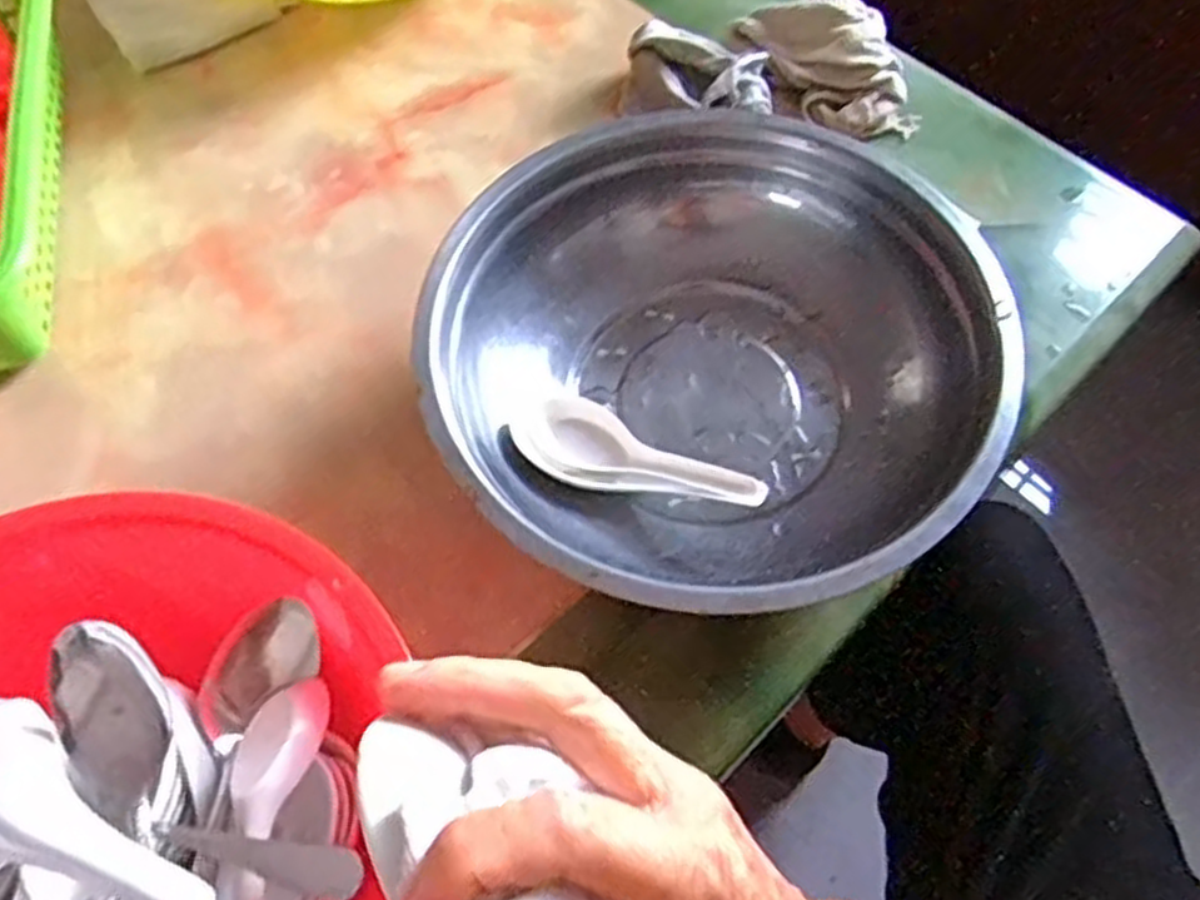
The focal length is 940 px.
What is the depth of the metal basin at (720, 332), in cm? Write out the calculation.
Endpoints: (412, 355), (1025, 355)
Physical size ≈ 28.7 cm
Size in the image = 1025 - 412 = 613 px
Distance from the camera = focal length × physical size / size in the image = 940 × 28.7 / 613 = 44.0 cm
